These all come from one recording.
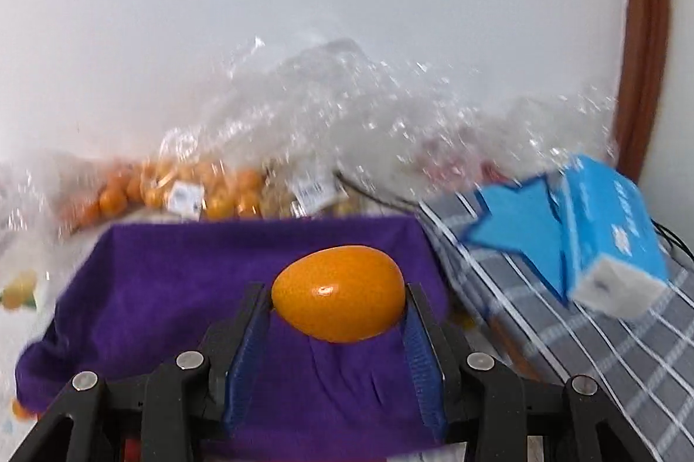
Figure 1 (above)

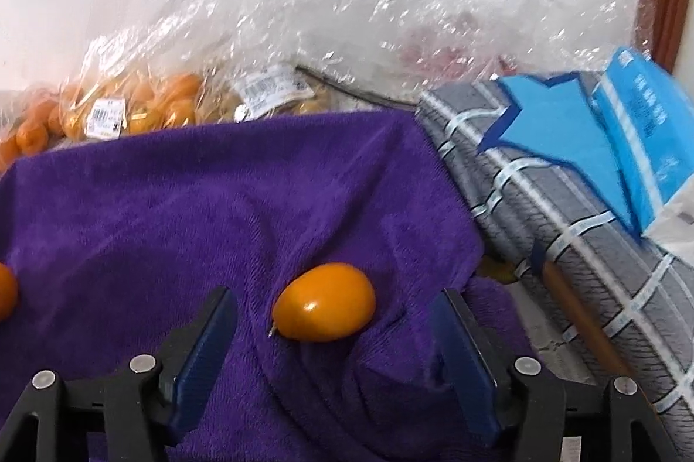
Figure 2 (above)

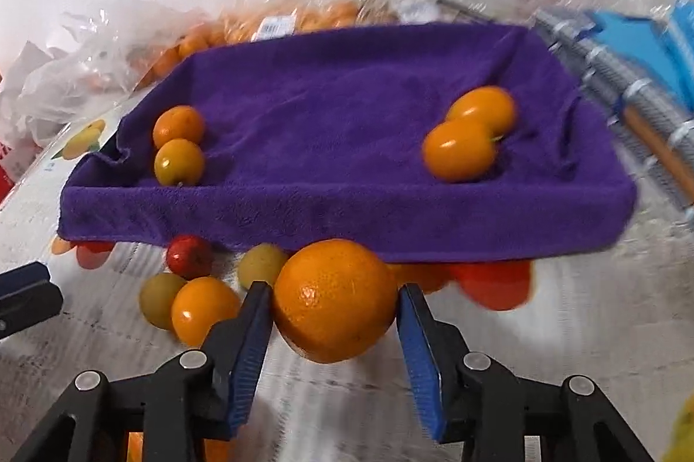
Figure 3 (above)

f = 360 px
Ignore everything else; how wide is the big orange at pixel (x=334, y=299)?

36 mm

